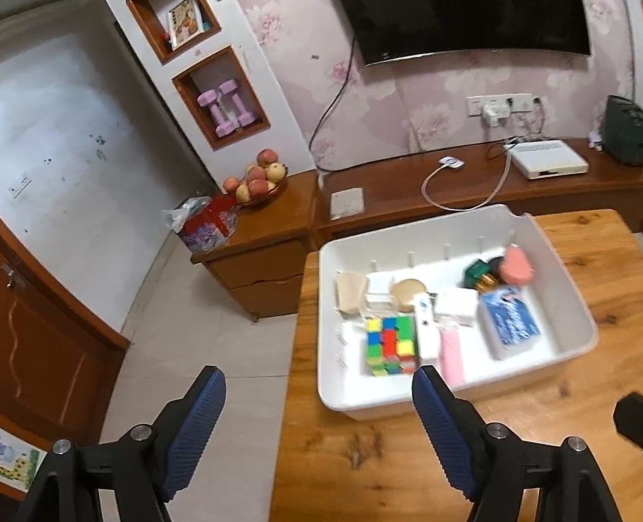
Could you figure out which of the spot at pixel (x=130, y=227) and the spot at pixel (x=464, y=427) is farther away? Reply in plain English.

I think the spot at pixel (x=130, y=227).

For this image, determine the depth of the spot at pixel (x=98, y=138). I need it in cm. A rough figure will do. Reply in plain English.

Its depth is about 161 cm.

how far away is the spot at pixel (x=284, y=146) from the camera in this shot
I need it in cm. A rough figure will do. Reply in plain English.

Approximately 118 cm.

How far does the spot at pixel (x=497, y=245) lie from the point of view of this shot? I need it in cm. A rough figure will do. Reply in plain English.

That's 43 cm.

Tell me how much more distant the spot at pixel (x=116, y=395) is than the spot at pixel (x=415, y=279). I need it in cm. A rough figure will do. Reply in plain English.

93 cm farther.

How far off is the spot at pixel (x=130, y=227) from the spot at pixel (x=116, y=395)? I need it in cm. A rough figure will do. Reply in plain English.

approx 118 cm

